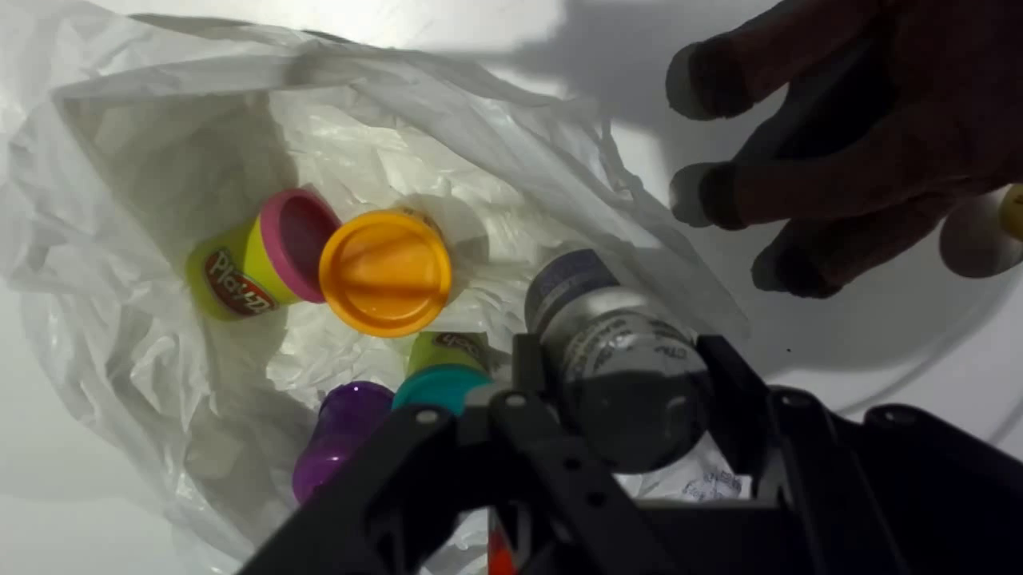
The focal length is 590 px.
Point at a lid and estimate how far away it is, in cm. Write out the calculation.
Pixel: (385, 262)
Edge pixels: (319, 273), (451, 273)
Span in the image = 451 - 319 = 132 px
Real span ~ 5.0 cm
Distance from the camera = focal length * real span / span in the image = 590 * 5.0 / 132 = 22.3 cm
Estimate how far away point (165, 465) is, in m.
0.239
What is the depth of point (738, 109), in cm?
24.2
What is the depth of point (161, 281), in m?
0.199
